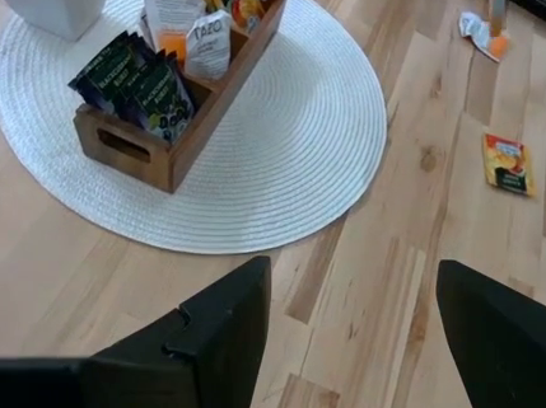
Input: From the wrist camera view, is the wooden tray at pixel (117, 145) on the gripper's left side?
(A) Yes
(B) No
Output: (A)
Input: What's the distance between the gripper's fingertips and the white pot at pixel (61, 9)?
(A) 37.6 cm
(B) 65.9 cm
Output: (A)
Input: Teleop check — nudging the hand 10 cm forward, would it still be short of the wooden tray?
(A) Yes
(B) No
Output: (A)
